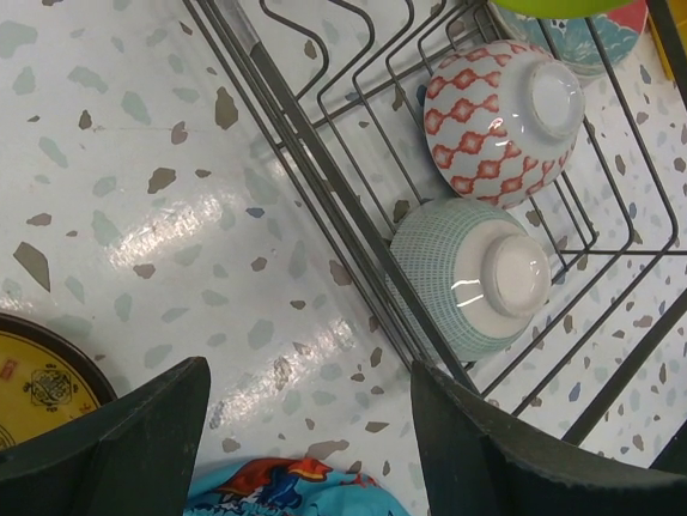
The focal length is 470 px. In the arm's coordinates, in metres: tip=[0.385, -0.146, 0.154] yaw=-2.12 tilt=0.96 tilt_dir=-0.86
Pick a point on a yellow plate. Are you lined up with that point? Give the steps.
Yellow plate: at (19, 382)
Where the gripper would land if it went straight down: (223, 343)
Offset right in the picture ≈ -0.101 m
Offset up in the picture ≈ -0.016 m
Picture right, in the arm's axes = (cos(yaw), sin(yaw)) = (cos(-2.12), sin(-2.12)) = (-0.522, -0.853)
Picture up, in the arm's axes = (-sin(yaw), cos(yaw)) = (0.853, -0.522)
Move = offset right × picture right + offset up × picture up = -0.101 × (-0.522, -0.853) + (-0.016) × (0.853, -0.522) = (0.039, 0.095) m
Target = tip + move = (0.385, -0.146) + (0.039, 0.095) = (0.424, -0.051) m
Length of the move = √(0.039² + 0.095²) = 0.103 m
Lined up (within 0.02 m)? 0.103 ≥ 0.02, so no
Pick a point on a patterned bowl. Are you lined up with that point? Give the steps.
Patterned bowl: at (479, 274)
Where the gripper would land if it went straight down: (223, 343)
Offset right in the picture ≈ 0.132 m
Offset up in the picture ≈ 0.040 m
Picture right, in the arm's axes = (cos(yaw), sin(yaw)) = (cos(-2.12), sin(-2.12)) = (-0.522, -0.853)
Picture up, in the arm's axes = (-sin(yaw), cos(yaw)) = (0.853, -0.522)
Move = offset right × picture right + offset up × picture up = 0.132 × (-0.522, -0.853) + 0.040 × (0.853, -0.522) = (-0.035, -0.133) m
Target = tip + move = (0.385, -0.146) + (-0.035, -0.133) = (0.350, -0.279) m
Length of the move = √((-0.035)² + (-0.133)²) = 0.138 m
Lined up (within 0.02 m)? 0.138 ≥ 0.02, so no
